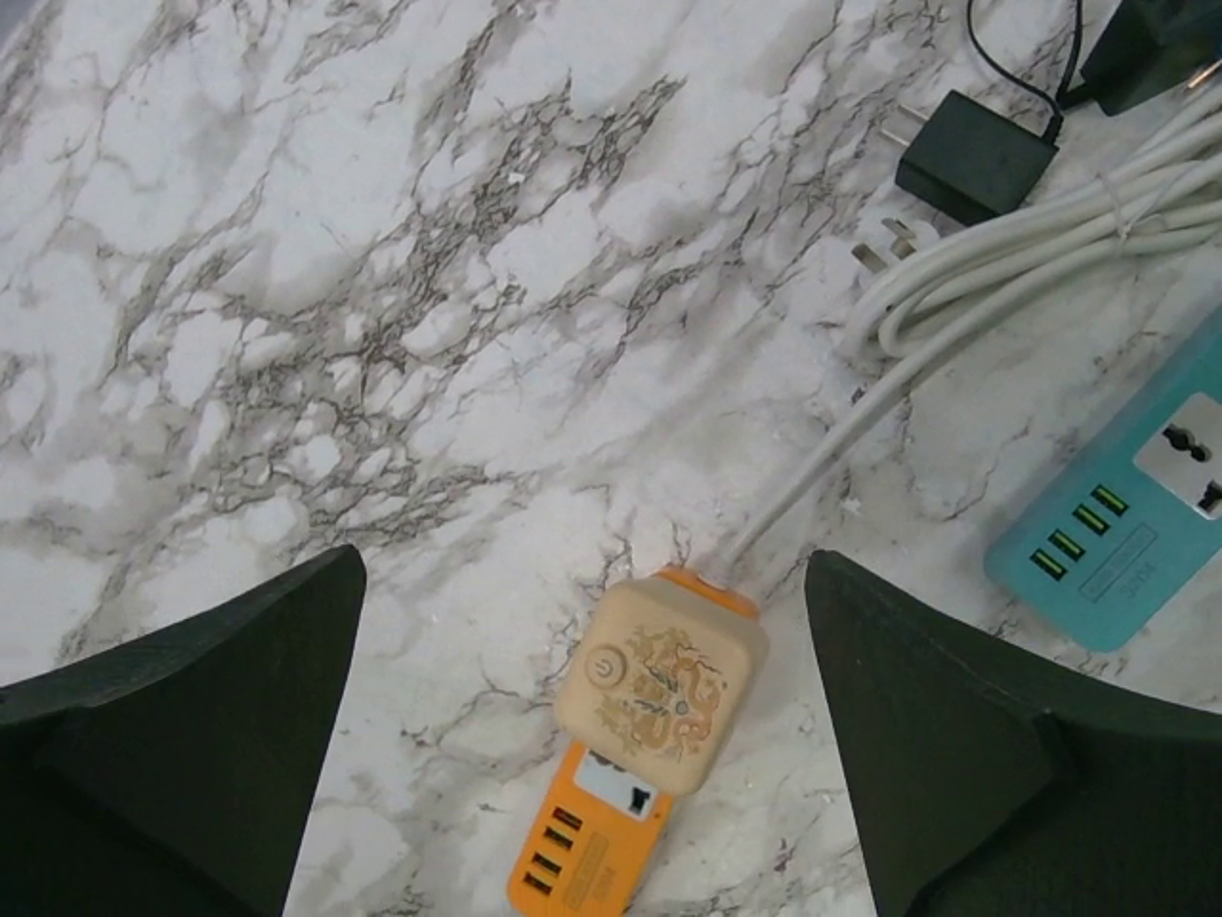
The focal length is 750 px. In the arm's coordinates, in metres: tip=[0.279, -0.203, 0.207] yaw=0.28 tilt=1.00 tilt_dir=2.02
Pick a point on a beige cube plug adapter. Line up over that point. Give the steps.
Beige cube plug adapter: pixel (673, 650)
Where the gripper would land: (711, 552)
Offset right in the image ~ -0.001 m
Offset up in the image ~ -0.031 m
Image right, in the arm's axes = (cos(yaw), sin(yaw)) = (cos(0.28), sin(0.28)) = (0.961, 0.276)
Image up, in the arm's axes = (-sin(yaw), cos(yaw)) = (-0.276, 0.961)
Move = offset right * image right + offset up * image up = -0.001 * (0.961, 0.276) + (-0.031) * (-0.276, 0.961) = (0.008, -0.030) m
Goal = tip + move = (0.279, -0.203) + (0.008, -0.030) = (0.287, -0.233) m
Distance to move = sqrt(0.008**2 + (-0.030)**2) = 0.031 m
Already lined up (within 0.02 m)? 0.031 >= 0.02, so no
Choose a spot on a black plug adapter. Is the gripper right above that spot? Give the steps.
Black plug adapter: pixel (974, 163)
Where the gripper would land: (711, 552)
Offset right in the image ~ 0.110 m
Offset up in the image ~ 0.152 m
Image right, in the arm's axes = (cos(yaw), sin(yaw)) = (cos(0.28), sin(0.28)) = (0.961, 0.276)
Image up, in the arm's axes = (-sin(yaw), cos(yaw)) = (-0.276, 0.961)
Move = offset right * image right + offset up * image up = 0.110 * (0.961, 0.276) + 0.152 * (-0.276, 0.961) = (0.064, 0.176) m
Goal = tip + move = (0.279, -0.203) + (0.064, 0.176) = (0.343, -0.027) m
Distance to move = sqrt(0.064**2 + 0.176**2) = 0.187 m
Lined up (within 0.02 m)? 0.187 >= 0.02, so no
